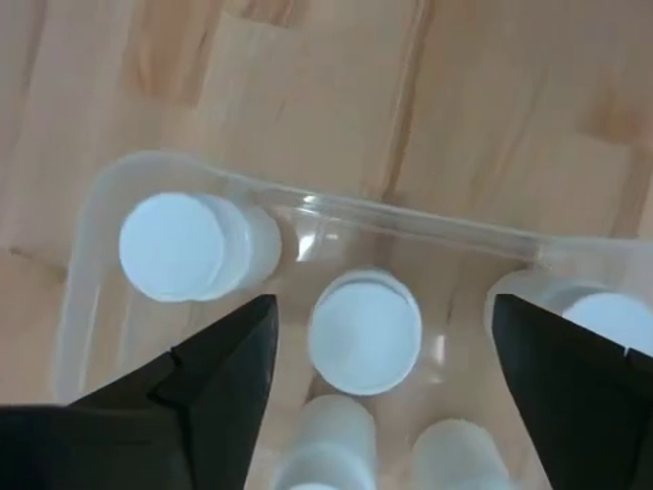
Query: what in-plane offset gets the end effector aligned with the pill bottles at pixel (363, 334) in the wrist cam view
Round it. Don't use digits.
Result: left by one centimetre and down by two centimetres
